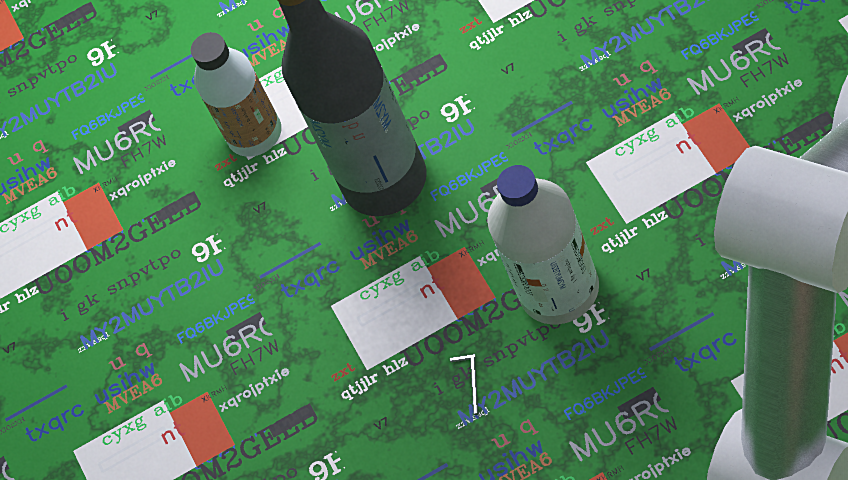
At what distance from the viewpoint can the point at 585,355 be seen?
86.03 inches

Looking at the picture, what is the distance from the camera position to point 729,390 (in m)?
2.139

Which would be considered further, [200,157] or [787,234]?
[200,157]

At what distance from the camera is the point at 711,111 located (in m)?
2.273

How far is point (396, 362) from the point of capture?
7.296 ft

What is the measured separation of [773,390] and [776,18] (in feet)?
1.819

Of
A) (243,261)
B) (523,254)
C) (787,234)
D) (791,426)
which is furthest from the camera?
(243,261)

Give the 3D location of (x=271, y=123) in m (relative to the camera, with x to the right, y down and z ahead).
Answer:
(-0.133, -0.101, 2.345)

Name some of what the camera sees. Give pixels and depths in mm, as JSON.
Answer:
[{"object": "bottle", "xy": [234, 96], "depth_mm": 2285}]

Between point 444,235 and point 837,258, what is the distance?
591 mm

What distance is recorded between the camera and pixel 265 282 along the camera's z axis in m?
2.293

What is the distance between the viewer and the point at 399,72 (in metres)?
2.370

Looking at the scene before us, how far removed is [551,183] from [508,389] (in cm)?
18.0

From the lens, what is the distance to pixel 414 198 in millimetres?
2297

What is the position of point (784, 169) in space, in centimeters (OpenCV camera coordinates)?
(23.5, -4.6, 175.8)

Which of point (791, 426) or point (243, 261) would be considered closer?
point (791, 426)

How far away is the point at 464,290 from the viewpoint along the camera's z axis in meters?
2.243

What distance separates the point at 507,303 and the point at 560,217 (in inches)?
5.76
